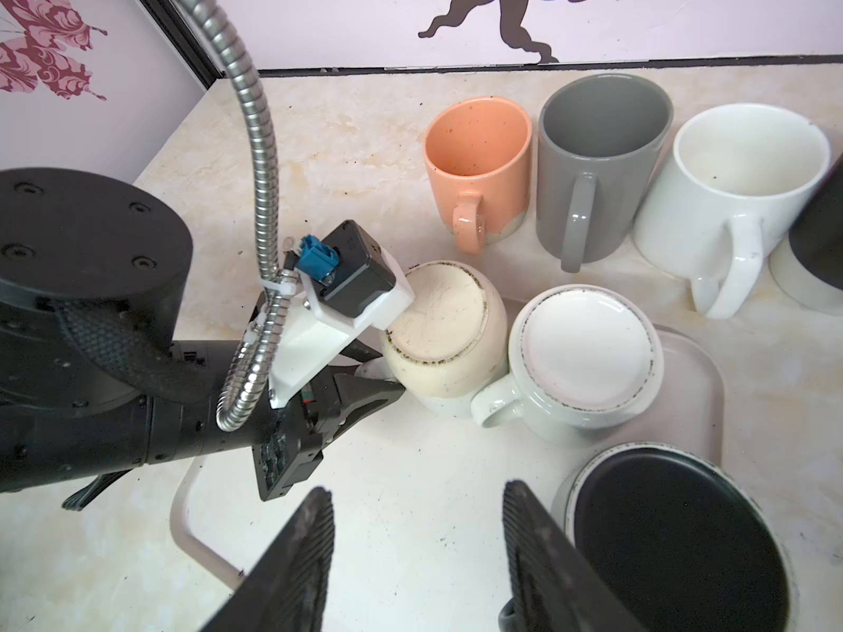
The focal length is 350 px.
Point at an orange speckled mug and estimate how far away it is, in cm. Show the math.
Pixel: (478, 139)
Edges: (478, 97), (478, 253)
Apparent size = 253 - 97 = 156 px
True size ≈ 13.4 cm
Distance from the camera = focal length * true size / apparent size = 350 * 13.4 / 156 = 30.1 cm
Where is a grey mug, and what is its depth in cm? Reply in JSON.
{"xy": [607, 117], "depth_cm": 26.5}
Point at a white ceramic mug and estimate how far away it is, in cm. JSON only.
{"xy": [741, 174], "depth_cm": 26.1}
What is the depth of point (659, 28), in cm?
40.4
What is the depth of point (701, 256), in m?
0.252
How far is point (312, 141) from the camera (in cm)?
50.2
